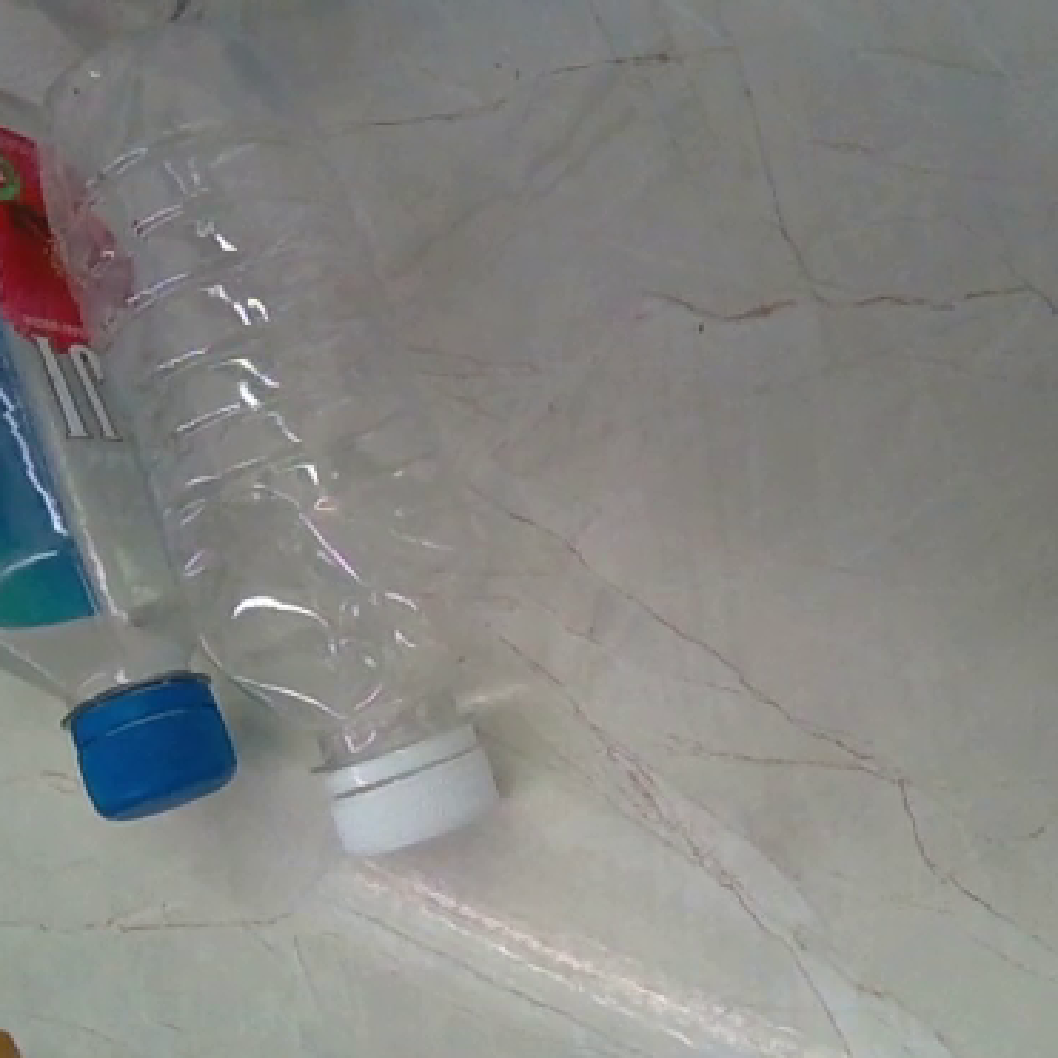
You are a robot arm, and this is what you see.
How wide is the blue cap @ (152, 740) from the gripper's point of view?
2.9cm.

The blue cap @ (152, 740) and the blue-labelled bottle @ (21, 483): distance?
5.7cm.

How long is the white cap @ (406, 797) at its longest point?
3.0cm.

